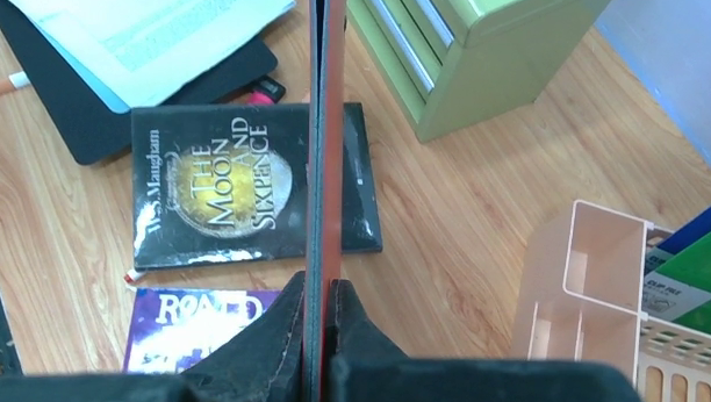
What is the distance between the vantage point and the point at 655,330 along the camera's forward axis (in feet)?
1.328

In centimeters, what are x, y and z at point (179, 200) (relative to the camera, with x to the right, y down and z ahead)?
(-15.4, 0.0, 43.2)

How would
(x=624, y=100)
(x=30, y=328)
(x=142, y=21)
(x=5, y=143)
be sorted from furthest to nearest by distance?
(x=624, y=100) > (x=142, y=21) > (x=5, y=143) > (x=30, y=328)

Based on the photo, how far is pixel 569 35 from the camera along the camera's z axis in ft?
1.518

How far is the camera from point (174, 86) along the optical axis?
48.7cm

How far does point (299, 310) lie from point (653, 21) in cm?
61.7

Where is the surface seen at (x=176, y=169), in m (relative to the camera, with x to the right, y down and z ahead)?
(-0.160, -0.028, 0.441)

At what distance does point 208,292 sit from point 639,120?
507 mm

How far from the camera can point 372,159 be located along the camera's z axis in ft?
1.686

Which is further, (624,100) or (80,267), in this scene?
(624,100)

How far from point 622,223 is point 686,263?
63 millimetres

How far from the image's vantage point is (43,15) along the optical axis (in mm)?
513

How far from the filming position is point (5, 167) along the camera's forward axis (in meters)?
0.462

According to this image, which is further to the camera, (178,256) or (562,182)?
(562,182)

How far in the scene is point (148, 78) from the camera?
19.28 inches

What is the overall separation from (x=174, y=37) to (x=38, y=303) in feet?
0.946

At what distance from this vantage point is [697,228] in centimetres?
36.6

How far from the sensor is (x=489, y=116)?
54.5cm

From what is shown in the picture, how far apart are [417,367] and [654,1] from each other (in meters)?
0.658

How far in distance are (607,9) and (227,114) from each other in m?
0.470

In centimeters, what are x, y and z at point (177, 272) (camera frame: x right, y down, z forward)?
(-16.1, 6.4, 44.1)

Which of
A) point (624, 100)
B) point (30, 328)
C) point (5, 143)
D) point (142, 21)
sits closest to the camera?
point (30, 328)

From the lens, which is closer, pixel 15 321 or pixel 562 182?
pixel 15 321
